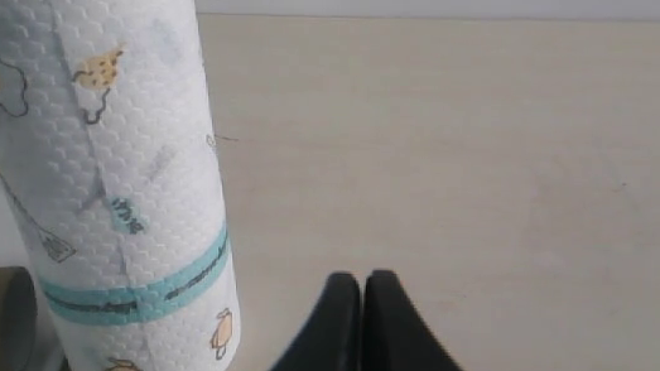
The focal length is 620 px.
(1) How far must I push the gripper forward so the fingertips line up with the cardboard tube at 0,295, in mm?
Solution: Approx. 147 millimeters.
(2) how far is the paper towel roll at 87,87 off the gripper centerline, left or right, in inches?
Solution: I'd say 3.5 inches to the left.
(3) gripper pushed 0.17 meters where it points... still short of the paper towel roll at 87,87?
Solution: nope
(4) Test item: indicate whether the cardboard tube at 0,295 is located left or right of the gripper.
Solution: Looks like left.
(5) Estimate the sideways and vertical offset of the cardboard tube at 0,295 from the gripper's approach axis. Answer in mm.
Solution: Shift 166 millimeters to the left and 91 millimeters down.
